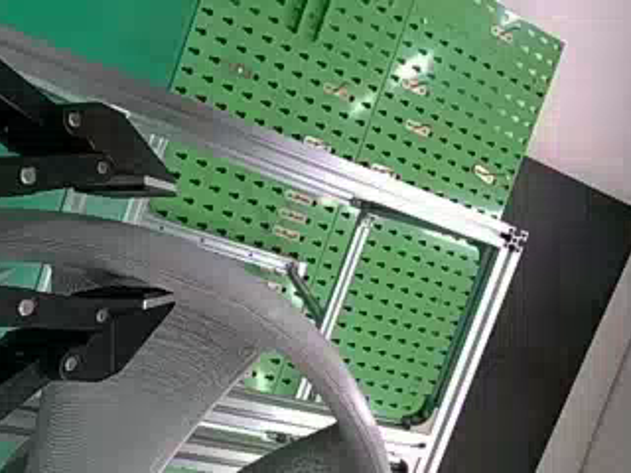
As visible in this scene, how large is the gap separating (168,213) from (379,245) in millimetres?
568

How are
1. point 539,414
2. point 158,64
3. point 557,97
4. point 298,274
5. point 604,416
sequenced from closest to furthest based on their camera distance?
1. point 158,64
2. point 298,274
3. point 557,97
4. point 539,414
5. point 604,416

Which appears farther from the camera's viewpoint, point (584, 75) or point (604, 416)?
point (604, 416)

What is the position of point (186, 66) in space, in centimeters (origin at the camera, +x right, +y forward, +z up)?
(-31.0, 105.1, 41.2)

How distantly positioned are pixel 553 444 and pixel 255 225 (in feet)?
4.773

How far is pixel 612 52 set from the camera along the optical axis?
141.1cm

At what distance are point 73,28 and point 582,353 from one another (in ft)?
5.821

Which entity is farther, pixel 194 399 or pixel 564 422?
pixel 564 422

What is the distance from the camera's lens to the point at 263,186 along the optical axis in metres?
1.126

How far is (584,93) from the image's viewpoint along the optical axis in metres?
1.410

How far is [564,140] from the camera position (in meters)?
1.419

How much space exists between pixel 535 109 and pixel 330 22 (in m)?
0.670

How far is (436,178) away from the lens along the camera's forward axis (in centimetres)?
121.8

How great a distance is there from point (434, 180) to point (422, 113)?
0.632 feet

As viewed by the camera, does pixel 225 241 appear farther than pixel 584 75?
No

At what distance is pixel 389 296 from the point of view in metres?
1.238

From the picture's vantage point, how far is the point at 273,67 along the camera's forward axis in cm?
109.1

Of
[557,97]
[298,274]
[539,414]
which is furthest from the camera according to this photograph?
[539,414]

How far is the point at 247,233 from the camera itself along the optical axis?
1133mm

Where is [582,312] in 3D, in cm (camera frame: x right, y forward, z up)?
(98.4, 149.0, -28.0)

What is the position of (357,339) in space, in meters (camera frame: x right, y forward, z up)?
(0.126, 1.237, -0.303)

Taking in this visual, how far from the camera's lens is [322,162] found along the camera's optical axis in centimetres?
30.2

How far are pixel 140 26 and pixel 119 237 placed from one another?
0.695m
